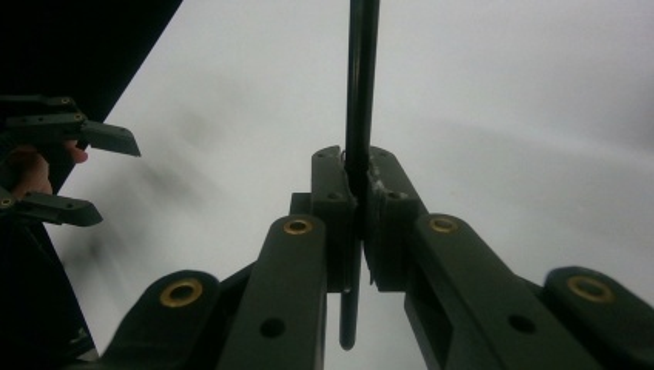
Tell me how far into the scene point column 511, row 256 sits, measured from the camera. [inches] Around 5.6 inches
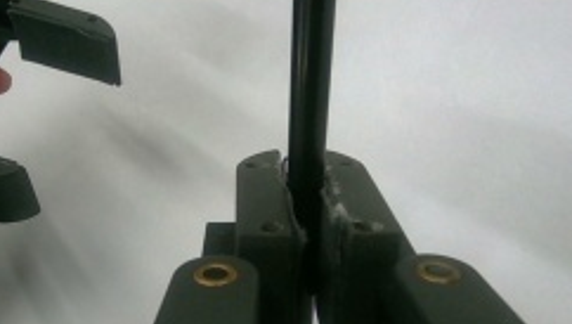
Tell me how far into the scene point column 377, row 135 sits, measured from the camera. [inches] Around 7.1 inches
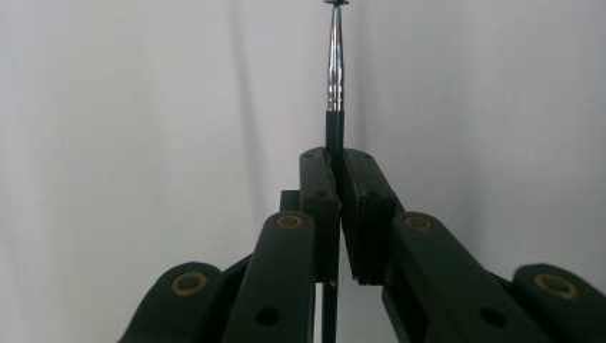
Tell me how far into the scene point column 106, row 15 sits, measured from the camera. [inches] Around 6.3 inches
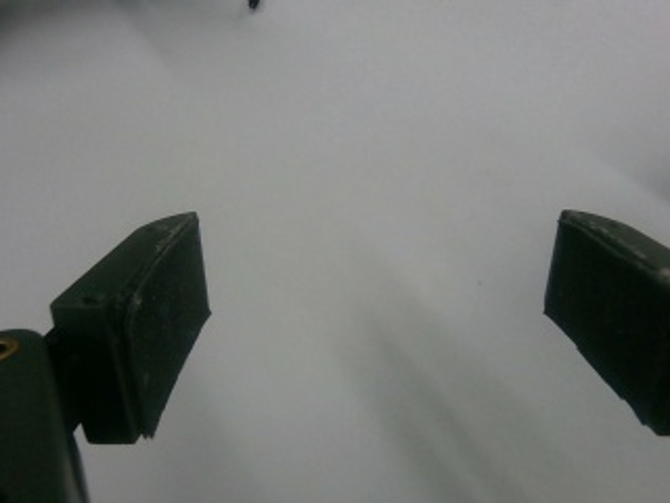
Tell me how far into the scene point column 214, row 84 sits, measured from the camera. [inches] Around 11.1 inches
